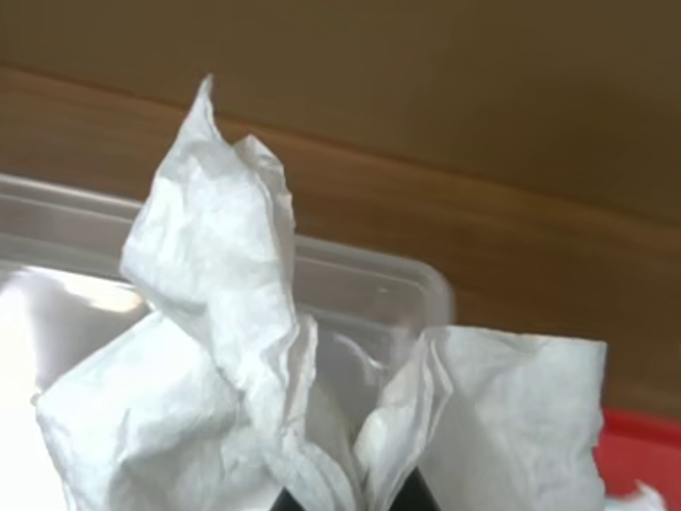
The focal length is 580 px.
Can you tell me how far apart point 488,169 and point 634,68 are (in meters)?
0.136

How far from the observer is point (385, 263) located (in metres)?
0.294

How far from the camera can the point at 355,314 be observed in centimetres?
37.2

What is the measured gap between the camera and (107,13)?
1.189 ft

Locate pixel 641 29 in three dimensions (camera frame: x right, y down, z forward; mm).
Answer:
(159, -120, 295)

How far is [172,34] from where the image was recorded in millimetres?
367

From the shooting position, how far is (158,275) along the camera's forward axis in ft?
0.313

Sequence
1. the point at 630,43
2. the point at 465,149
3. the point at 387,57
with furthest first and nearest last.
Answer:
the point at 465,149
the point at 387,57
the point at 630,43

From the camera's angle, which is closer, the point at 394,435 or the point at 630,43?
the point at 394,435

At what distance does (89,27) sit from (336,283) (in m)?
0.238

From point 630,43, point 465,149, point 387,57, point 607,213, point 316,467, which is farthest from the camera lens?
point 607,213

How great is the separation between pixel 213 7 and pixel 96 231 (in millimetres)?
147

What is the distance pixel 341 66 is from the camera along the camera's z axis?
364mm

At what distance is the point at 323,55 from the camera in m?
0.359

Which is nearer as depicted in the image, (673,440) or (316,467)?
(316,467)

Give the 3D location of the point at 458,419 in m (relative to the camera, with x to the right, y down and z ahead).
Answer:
(0.019, 0.027, 0.094)

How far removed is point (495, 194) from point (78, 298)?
0.306 metres

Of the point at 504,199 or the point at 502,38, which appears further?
the point at 504,199

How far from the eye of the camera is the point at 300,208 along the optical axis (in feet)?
1.383

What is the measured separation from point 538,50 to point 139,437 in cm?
30.5

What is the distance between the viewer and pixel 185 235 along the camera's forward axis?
9.5 centimetres

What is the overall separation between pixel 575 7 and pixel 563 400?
261 millimetres

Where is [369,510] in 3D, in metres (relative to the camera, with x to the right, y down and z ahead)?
(0.004, 0.031, 0.071)
